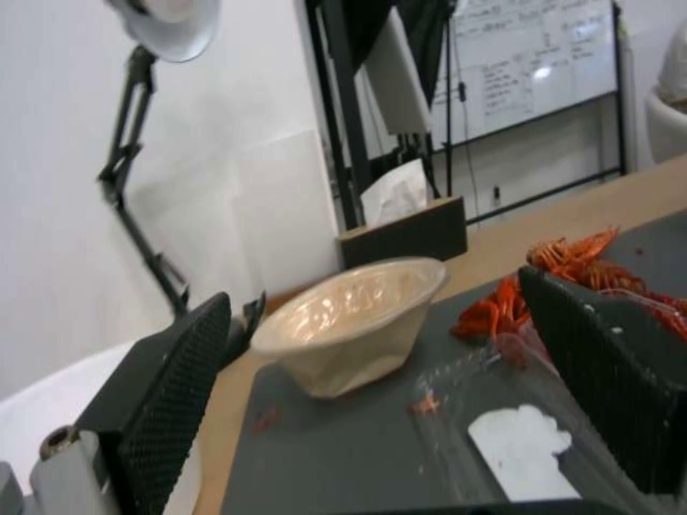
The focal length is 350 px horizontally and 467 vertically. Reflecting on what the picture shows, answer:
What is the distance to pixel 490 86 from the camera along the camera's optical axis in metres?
2.470

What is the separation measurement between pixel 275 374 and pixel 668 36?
3.532 metres

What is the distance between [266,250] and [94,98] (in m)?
0.369

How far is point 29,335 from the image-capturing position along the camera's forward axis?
670 mm

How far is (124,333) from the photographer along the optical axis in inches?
27.22

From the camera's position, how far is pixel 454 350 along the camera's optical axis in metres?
0.373

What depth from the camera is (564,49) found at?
99.73 inches

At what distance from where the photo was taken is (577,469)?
8.38 inches

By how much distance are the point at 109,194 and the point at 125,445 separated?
62.9 cm

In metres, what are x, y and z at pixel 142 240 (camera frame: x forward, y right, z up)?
(0.570, -0.331, 0.029)

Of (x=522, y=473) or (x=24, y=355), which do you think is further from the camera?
(x=24, y=355)

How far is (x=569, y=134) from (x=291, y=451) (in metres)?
3.359

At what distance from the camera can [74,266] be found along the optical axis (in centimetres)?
66.0

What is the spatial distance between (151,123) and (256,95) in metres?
0.197

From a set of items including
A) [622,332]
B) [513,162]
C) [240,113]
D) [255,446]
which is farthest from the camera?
[513,162]

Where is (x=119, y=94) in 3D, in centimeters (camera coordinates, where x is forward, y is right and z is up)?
(62.5, -40.6, 23.0)

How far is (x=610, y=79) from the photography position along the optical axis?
264.1 cm

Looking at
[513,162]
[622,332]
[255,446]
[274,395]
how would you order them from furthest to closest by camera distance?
[513,162], [274,395], [255,446], [622,332]

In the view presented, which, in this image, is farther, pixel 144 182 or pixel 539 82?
pixel 539 82

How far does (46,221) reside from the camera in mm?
643

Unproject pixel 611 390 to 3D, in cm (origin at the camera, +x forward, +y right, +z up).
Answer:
(8.2, 6.3, -2.2)

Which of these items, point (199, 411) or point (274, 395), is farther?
point (274, 395)

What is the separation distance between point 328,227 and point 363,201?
0.078m
